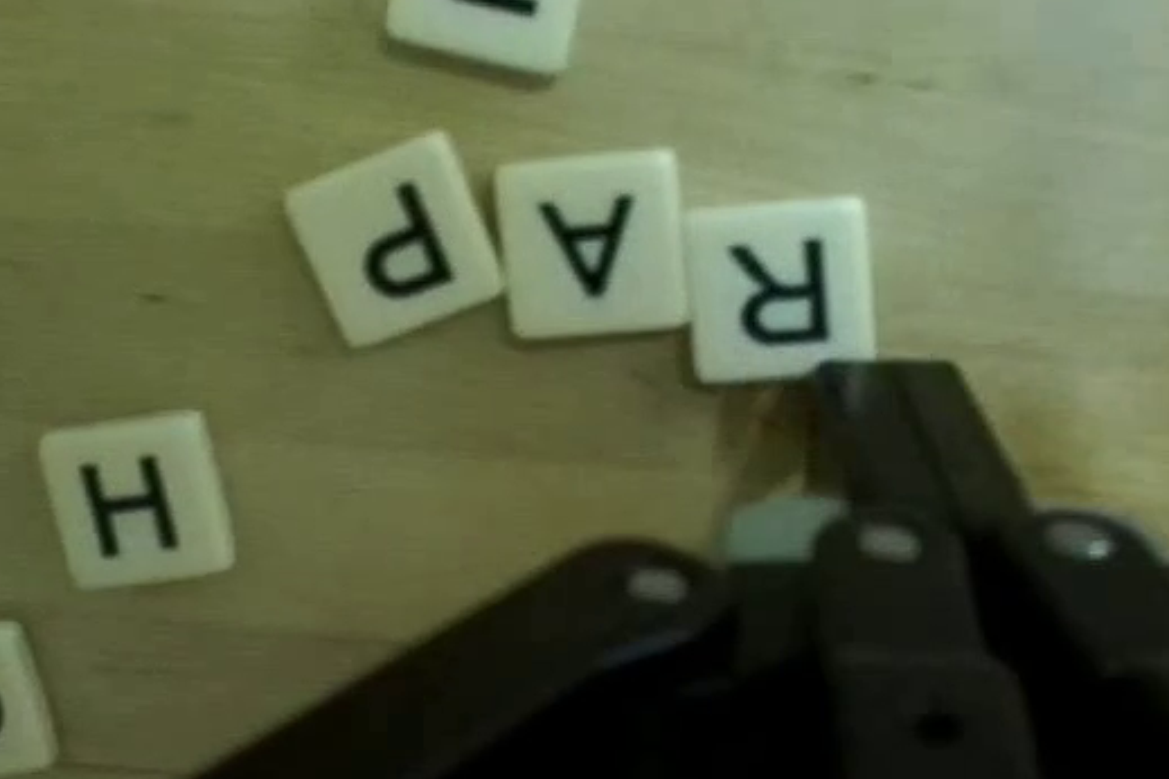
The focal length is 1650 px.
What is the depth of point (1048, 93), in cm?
16.6
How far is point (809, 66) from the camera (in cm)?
16.7
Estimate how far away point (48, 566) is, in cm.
19.2
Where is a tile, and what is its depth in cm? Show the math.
Position in the image: (393, 235)
Endpoints: (363, 161), (427, 324)
Apparent size = √((427 - 363)² + (324 - 161)²) = 175 px
Actual size ≈ 1.9 cm
Distance from the camera = focal length × actual size / apparent size = 1650 × 1.9 / 175 = 17.9 cm
